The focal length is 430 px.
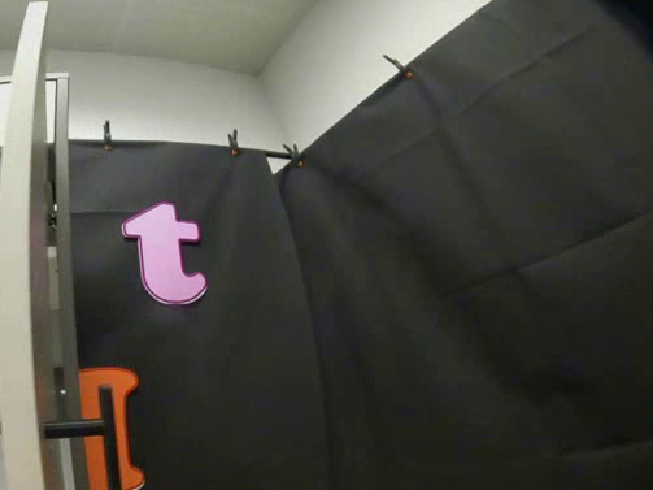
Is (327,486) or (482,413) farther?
(327,486)

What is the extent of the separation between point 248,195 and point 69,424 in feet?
3.959

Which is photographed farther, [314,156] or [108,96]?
[108,96]

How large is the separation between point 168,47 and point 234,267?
214.8 centimetres

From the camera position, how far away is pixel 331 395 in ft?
3.502

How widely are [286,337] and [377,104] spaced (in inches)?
30.52

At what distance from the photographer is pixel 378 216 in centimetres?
109.3

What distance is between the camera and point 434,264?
93.9cm

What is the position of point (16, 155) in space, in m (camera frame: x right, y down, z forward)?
(-0.151, -0.063, 0.170)

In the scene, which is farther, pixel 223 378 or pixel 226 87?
pixel 226 87

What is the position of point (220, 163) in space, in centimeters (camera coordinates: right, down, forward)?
(-33.3, -31.4, 135.0)

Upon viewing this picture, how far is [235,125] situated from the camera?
2.453 metres

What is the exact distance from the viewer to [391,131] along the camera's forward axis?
1.081 meters

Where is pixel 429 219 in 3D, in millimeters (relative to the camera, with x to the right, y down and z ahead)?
(246, -76, 963)

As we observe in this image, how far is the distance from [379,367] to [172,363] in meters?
0.517

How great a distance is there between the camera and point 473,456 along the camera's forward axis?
2.399ft

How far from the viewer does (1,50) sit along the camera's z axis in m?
1.731

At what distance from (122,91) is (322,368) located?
2.060 meters

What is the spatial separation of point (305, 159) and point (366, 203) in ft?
1.247

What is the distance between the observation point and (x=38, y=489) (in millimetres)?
108

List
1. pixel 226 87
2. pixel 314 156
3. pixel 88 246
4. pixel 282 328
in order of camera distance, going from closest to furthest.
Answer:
pixel 88 246 < pixel 282 328 < pixel 314 156 < pixel 226 87

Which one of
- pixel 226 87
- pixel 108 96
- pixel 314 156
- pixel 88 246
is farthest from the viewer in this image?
pixel 226 87

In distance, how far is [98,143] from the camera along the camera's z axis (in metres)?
1.149
